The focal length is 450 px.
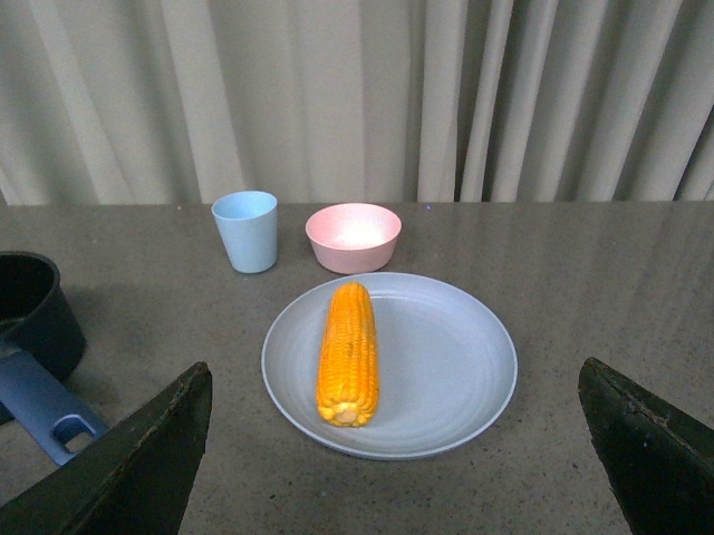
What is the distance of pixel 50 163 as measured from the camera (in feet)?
2.334

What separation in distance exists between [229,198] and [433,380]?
0.324m

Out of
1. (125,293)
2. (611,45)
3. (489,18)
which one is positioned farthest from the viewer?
(611,45)

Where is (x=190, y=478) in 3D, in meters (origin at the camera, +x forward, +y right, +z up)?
(0.089, -0.034, -0.042)

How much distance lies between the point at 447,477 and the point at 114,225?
1.914 feet

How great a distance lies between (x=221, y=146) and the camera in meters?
0.653

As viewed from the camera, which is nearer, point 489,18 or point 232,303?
point 232,303

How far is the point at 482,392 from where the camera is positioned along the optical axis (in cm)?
37.6

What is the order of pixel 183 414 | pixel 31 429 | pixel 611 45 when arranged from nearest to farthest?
pixel 183 414, pixel 31 429, pixel 611 45

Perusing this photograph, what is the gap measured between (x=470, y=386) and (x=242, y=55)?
52.0 centimetres

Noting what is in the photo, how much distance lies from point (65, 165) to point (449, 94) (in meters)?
0.615

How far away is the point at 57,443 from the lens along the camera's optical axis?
0.813ft

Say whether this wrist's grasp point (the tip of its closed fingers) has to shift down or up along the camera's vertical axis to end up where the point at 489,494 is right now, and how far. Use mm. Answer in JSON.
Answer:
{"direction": "down", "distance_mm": 134}

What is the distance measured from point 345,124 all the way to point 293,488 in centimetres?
48.5

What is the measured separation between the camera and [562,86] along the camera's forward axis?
0.613 metres

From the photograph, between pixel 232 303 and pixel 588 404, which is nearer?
pixel 588 404

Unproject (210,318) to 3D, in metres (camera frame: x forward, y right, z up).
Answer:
(0.476, -0.158, -0.049)

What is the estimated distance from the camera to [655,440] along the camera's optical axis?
7.7cm

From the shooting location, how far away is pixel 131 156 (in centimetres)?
67.0

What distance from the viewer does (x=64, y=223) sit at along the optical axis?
66.5 cm

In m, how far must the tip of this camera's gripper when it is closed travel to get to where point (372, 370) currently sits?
0.264

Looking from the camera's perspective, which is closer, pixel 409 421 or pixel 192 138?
pixel 409 421

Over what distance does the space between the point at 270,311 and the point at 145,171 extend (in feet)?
1.215

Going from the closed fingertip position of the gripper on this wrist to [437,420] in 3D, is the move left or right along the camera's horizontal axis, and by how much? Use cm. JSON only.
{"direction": "right", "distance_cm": 5.7}

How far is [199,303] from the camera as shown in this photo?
1.631 ft

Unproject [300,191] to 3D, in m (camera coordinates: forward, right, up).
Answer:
(0.731, -0.093, 0.134)

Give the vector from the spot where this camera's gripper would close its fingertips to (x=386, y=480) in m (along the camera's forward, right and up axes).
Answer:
(0.220, 0.013, -0.129)
